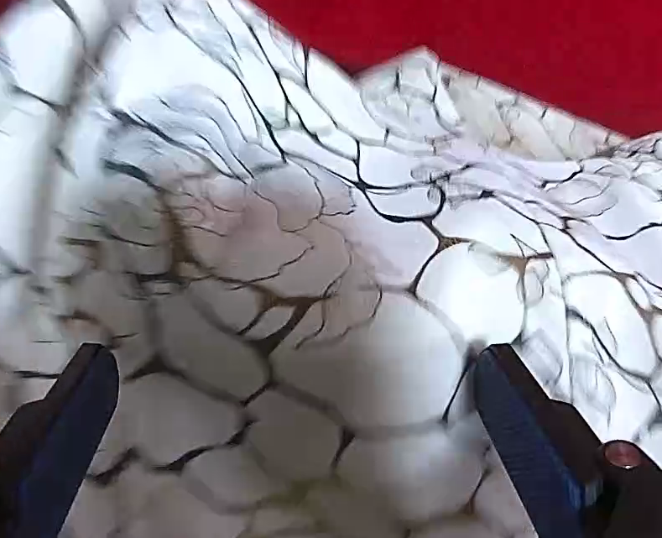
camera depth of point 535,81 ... 13.2 in.
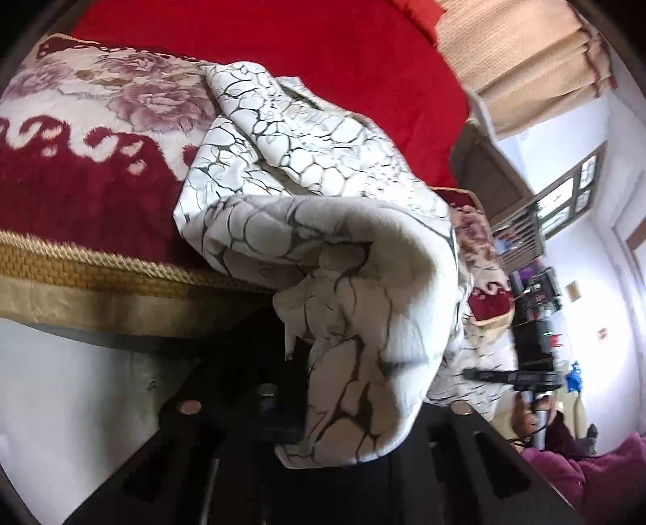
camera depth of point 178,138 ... 6.9 in.
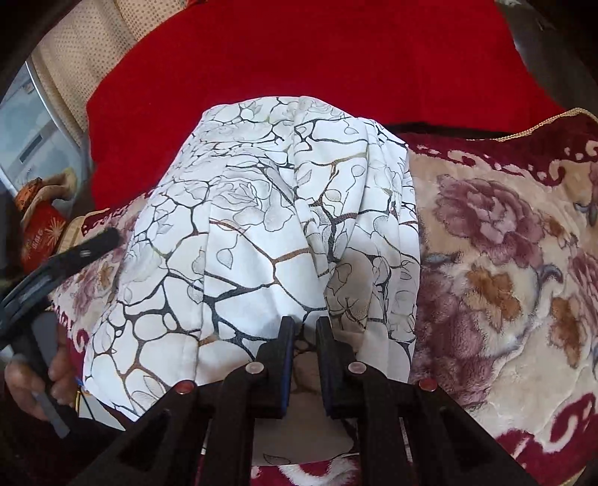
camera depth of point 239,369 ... 2.9 in.
